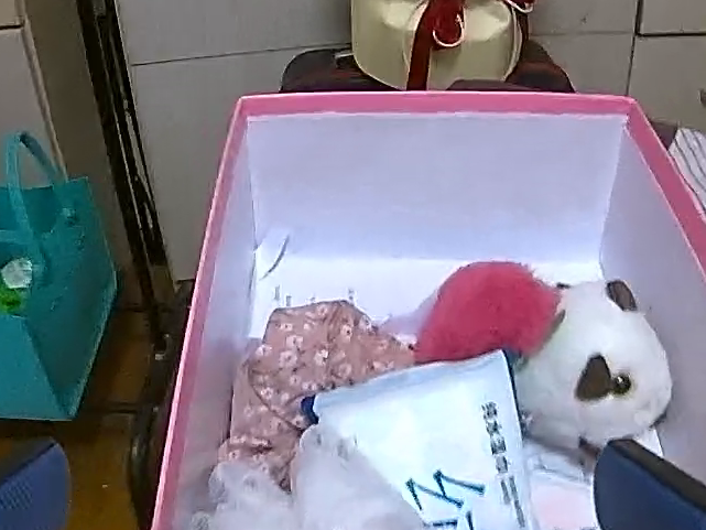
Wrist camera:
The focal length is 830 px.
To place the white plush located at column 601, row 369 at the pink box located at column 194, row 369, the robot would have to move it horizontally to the left in the image.
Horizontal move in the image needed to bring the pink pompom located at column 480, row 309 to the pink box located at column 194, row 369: left.
